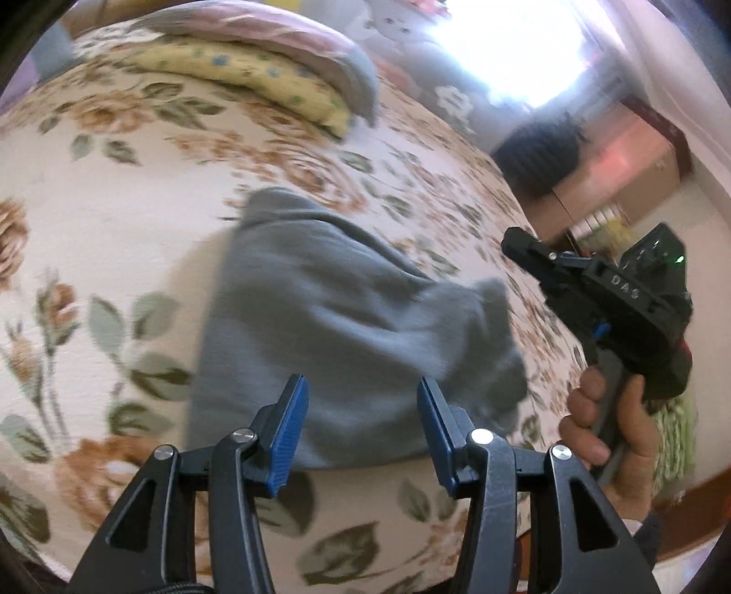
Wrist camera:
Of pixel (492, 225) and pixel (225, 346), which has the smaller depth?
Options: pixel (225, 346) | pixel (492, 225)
pixel (225, 346)
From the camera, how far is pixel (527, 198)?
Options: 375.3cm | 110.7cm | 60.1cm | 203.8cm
203.8cm
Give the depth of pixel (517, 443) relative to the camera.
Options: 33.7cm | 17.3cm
33.7cm
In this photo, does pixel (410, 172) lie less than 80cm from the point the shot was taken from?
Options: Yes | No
Yes
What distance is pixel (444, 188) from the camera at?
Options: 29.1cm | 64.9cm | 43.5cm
64.9cm
